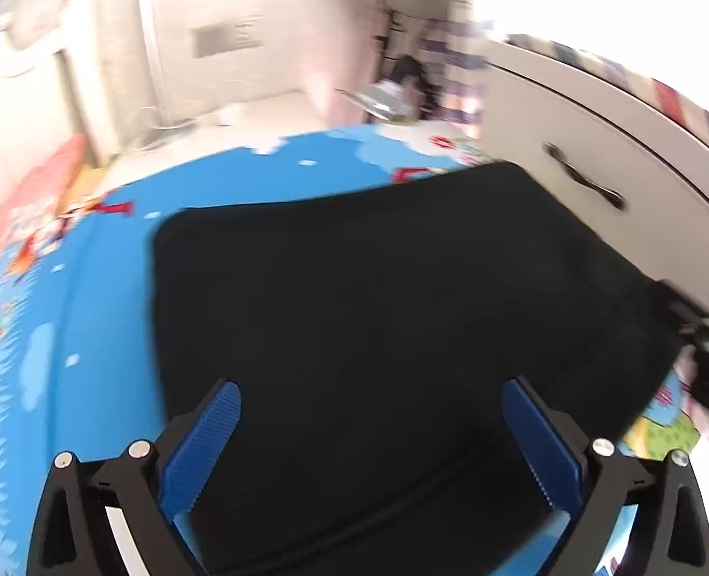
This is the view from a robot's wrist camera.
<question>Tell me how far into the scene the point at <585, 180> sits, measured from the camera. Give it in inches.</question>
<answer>9.9 in</answer>
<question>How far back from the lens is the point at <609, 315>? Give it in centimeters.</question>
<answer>13.8 cm</answer>
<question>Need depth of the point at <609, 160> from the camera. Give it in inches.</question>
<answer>9.0 in</answer>
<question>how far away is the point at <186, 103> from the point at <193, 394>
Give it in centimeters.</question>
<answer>83.5 cm</answer>
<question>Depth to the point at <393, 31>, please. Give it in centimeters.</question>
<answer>56.7 cm</answer>
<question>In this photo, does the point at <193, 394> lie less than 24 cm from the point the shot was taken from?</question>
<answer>Yep</answer>
